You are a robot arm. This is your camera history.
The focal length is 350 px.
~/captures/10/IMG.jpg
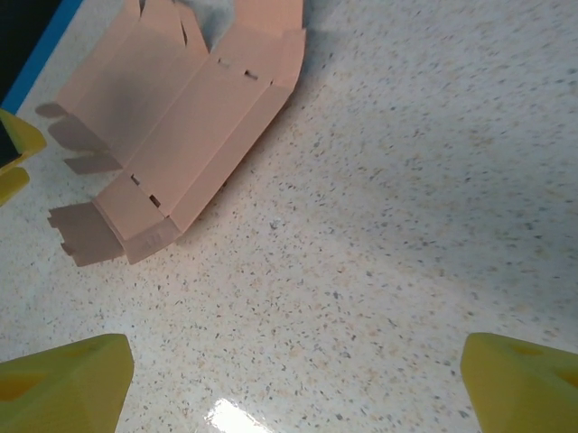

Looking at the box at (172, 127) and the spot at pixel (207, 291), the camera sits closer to the spot at pixel (207, 291).
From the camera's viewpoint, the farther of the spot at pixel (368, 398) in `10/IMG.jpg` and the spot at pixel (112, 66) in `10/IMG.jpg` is the spot at pixel (112, 66) in `10/IMG.jpg`.
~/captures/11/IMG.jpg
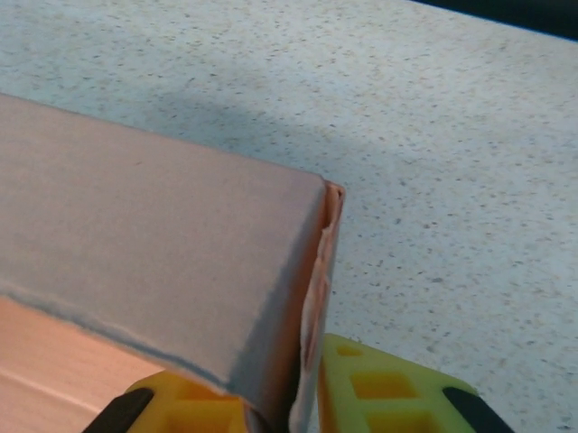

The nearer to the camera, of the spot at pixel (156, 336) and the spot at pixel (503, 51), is the spot at pixel (156, 336).
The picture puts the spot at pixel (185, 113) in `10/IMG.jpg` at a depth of 35.1 centimeters.
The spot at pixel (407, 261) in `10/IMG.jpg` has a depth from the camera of 22.7 centimeters.
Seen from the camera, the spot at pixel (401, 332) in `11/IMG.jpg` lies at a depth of 21.5 centimeters.
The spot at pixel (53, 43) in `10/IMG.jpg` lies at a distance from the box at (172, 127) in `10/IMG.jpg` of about 32.4 centimeters.
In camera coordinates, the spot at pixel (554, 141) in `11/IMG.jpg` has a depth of 28.7 centimeters.
